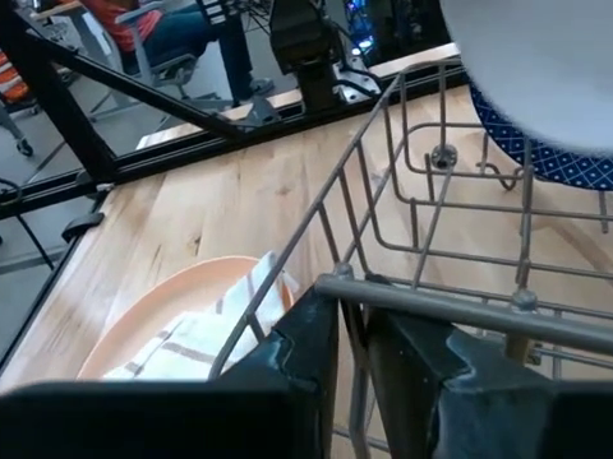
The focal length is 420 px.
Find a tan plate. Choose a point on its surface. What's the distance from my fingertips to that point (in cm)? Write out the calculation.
Where the fingertips would meet: at (346, 296), depth ≈ 10.9 cm
Tan plate: at (189, 292), depth ≈ 39.6 cm
Ahead = object depth - fingertip depth = 39.6 - 10.9 = 28.7 cm
Right of the fingertips ≈ -12.2 cm
Down from the fingertips ≈ 4.5 cm
Straight-line distance = sqrt(ahead^2 + right^2 + down^2) = sqrt(28.7^2 + (-12.2)^2 + 4.5^2) = 31.5 cm
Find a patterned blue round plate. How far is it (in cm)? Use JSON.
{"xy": [604, 177], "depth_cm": 26.7}
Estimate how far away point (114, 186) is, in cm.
66.1
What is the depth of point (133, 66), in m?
2.437
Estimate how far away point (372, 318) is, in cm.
9.5
